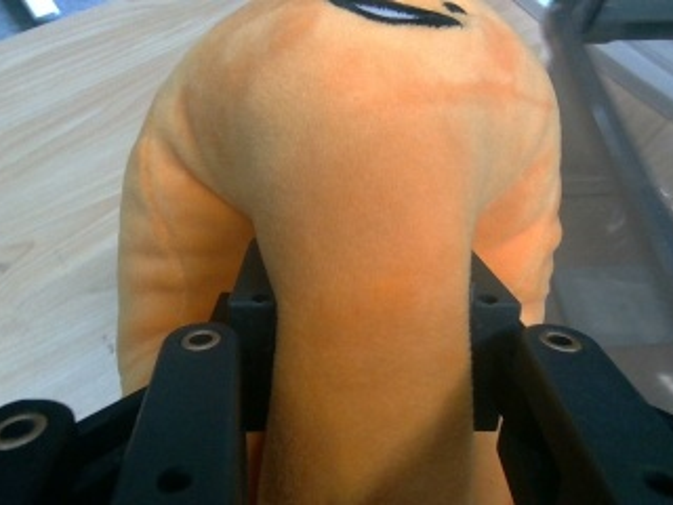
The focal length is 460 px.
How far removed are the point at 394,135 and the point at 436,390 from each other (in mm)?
43

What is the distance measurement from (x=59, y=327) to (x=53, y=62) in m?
0.226

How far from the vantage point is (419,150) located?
79 mm

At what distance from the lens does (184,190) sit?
11.4cm

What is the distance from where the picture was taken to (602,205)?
1.048ft

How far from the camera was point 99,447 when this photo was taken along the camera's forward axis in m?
0.064

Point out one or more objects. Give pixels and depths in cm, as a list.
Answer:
- orange plush toy (371, 209): 7.7 cm

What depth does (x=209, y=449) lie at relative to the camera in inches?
2.05

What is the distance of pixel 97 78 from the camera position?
1.118ft

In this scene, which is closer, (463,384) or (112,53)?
(463,384)

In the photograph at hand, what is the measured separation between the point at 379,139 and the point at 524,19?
0.413 m

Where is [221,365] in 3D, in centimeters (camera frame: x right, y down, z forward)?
(-1.7, 1.7, 6.8)

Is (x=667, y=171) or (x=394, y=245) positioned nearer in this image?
(x=394, y=245)

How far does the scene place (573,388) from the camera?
2.55 inches

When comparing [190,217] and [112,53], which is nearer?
[190,217]

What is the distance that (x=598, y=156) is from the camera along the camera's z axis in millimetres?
340

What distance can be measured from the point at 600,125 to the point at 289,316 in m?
0.362

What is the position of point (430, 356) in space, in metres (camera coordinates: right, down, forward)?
(0.015, 0.017, 0.076)
